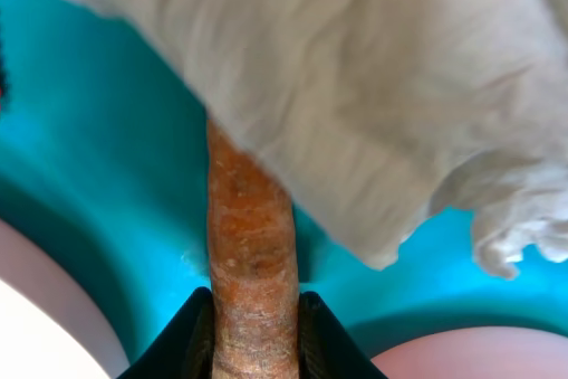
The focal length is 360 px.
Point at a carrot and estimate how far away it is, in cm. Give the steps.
Position in the image: (251, 229)
Opposite edges: (208, 251), (294, 249)
Apparent size = √((294 - 208)² + (251 - 249)²) = 86 px
Actual size ≈ 1.9 cm
Distance from the camera = focal length · actual size / apparent size = 360 · 1.9 / 86 = 8.0 cm
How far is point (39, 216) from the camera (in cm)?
9.4
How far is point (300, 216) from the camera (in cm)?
9.0
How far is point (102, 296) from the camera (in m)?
0.108
